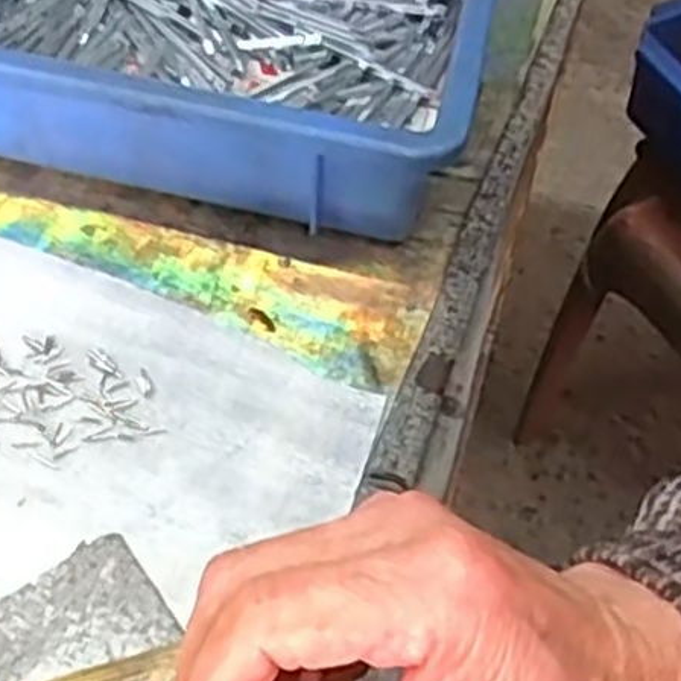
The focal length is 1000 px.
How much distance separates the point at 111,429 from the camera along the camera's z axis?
41.0 cm

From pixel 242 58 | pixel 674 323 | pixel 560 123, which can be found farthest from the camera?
pixel 560 123

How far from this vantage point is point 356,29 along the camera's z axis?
1.790 feet

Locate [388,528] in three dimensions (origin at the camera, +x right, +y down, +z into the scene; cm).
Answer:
(1.0, 4.3, 23.2)

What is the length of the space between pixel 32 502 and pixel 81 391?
5.4 centimetres

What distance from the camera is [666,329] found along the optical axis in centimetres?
74.2

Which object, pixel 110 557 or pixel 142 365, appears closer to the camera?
pixel 110 557

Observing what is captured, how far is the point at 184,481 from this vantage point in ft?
1.303

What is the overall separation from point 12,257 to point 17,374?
0.067 meters

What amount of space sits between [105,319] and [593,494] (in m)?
0.699

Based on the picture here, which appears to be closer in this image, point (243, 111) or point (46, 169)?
point (243, 111)

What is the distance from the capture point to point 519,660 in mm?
221

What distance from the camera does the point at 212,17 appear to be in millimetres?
559

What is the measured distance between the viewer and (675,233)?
0.723m

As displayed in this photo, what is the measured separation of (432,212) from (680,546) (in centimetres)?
24.6

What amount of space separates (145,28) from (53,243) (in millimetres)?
160

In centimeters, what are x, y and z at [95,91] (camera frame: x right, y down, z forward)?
(-10.8, -10.9, 42.5)

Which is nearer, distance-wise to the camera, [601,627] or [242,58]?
[601,627]

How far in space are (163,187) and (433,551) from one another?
1.019 feet

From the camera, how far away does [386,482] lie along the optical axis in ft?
1.283

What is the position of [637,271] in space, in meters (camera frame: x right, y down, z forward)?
(0.211, -0.051, 0.745)

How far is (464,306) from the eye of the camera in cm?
44.2

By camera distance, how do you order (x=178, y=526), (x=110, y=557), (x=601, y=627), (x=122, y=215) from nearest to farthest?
(x=601, y=627), (x=110, y=557), (x=178, y=526), (x=122, y=215)
